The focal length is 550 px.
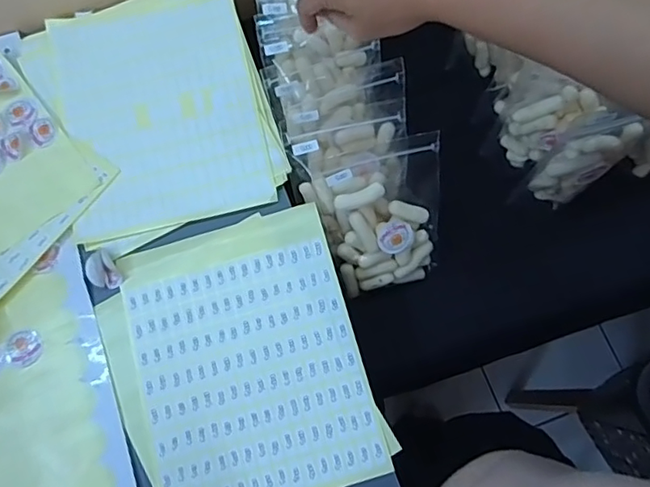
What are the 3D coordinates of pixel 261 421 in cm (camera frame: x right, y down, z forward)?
(-4.6, 12.9, 39.7)

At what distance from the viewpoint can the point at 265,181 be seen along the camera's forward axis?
1.452 ft

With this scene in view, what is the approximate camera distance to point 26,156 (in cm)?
45.7

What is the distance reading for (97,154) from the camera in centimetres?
45.7

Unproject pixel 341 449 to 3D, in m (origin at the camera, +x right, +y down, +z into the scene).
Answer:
(0.012, 0.147, 0.389)

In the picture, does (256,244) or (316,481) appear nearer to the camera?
(316,481)

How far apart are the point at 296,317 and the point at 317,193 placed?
104 mm

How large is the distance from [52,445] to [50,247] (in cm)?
15.1

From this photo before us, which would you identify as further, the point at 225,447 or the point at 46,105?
the point at 46,105

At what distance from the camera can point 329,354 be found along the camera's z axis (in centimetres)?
40.9

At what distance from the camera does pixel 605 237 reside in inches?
20.11

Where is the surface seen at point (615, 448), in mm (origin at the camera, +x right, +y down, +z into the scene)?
(410, 290, 770)

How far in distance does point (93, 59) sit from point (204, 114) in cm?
11.5

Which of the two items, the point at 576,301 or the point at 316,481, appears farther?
the point at 576,301

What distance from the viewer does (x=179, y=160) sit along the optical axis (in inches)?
17.89

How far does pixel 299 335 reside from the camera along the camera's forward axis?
1.358 feet

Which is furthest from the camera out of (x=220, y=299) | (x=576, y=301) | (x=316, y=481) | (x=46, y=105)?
(x=576, y=301)

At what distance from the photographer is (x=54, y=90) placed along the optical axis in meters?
0.47

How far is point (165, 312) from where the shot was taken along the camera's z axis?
422 mm

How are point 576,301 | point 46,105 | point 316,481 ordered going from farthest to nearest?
point 576,301, point 46,105, point 316,481

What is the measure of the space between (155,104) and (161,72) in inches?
1.27

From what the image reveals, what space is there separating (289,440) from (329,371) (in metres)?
0.06
